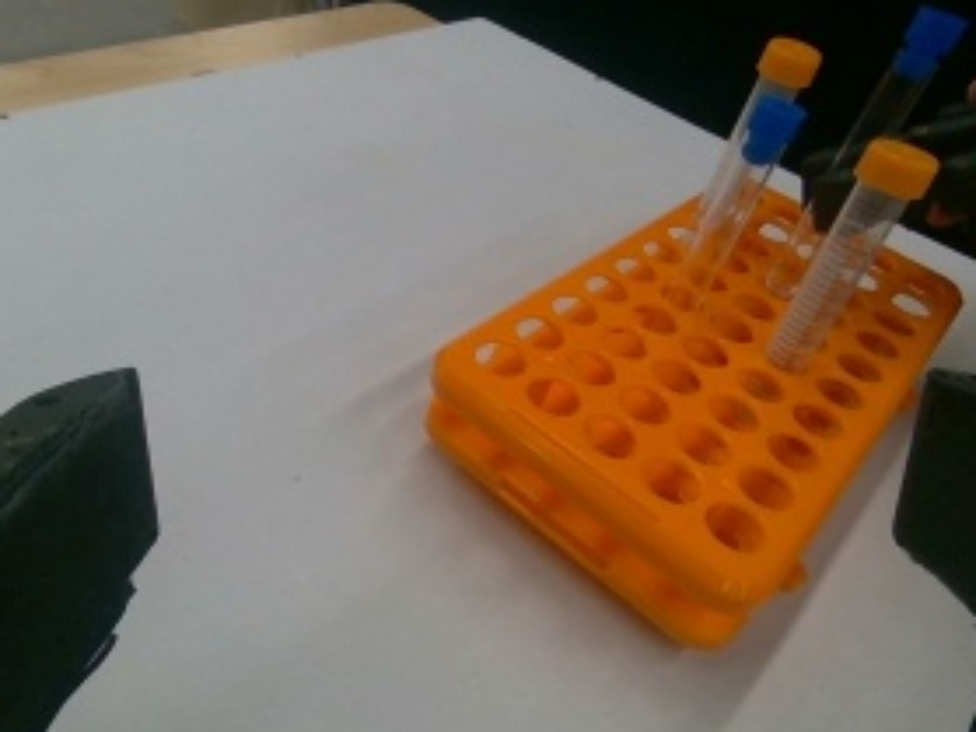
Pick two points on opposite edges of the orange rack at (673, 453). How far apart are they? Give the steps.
Real span ≈ 12.3 cm
Opposite edges: (532, 295), (849, 482)
Span in pixels = √((849 - 532)² + (482 - 295)²) = 368 px
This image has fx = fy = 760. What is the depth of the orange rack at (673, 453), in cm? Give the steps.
Depth = focal length × real span / span in pixels = 760 × 12.3 / 368 = 25.4 cm
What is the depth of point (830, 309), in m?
0.26
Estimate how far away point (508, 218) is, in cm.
41.3
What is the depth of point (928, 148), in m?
0.29
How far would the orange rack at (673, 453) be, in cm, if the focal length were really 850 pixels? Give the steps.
Depth = focal length × real span / span in pixels = 850 × 12.3 / 368 = 28.4 cm
